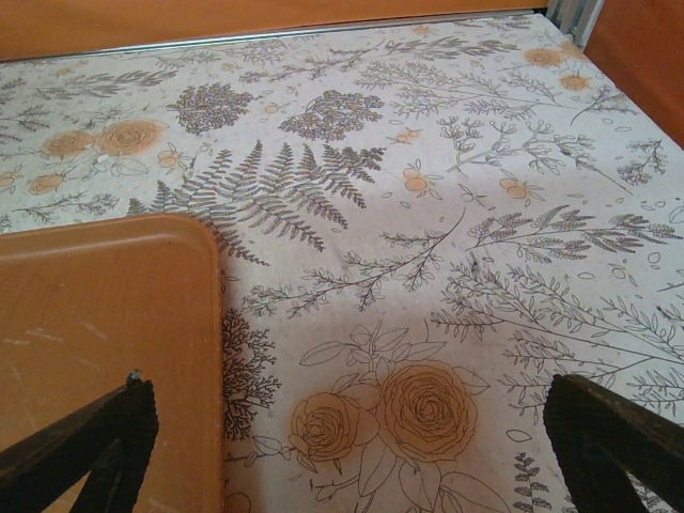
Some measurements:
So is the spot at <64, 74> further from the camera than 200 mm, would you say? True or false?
True.
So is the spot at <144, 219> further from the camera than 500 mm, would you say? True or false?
False.
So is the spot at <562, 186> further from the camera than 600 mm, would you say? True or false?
False.
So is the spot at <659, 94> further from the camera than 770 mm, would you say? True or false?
False.
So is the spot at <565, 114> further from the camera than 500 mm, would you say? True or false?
False.
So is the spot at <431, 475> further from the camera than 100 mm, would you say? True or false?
True.
